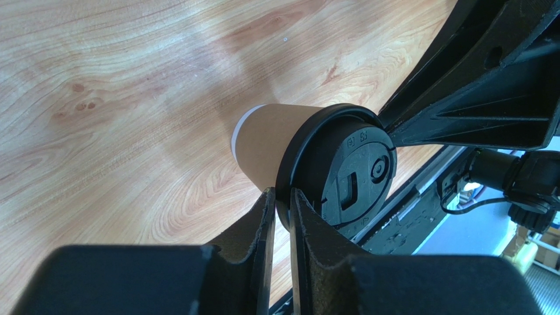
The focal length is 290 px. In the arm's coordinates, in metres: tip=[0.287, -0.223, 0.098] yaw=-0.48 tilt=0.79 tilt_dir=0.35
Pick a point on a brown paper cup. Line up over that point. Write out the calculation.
Brown paper cup: at (269, 124)
Spot straight below the gripper: (255, 178)
Offset right in the image ≈ 0.019 m
Offset up in the image ≈ 0.029 m
Image right, in the arm's axes = (cos(yaw), sin(yaw)) = (cos(-0.48), sin(-0.48)) = (0.887, -0.462)
Image up, in the arm's axes = (-sin(yaw), cos(yaw)) = (0.462, 0.887)
Move = offset right × image right + offset up × image up = 0.019 × (0.887, -0.462) + 0.029 × (0.462, 0.887) = (0.030, 0.017) m
Goal = tip + move = (0.287, -0.223) + (0.030, 0.017) = (0.317, -0.206) m
Distance to move = √(0.030² + 0.017²) = 0.034 m
Lined up before the move (within 0.02 m)? 0.034 ≥ 0.02, so no
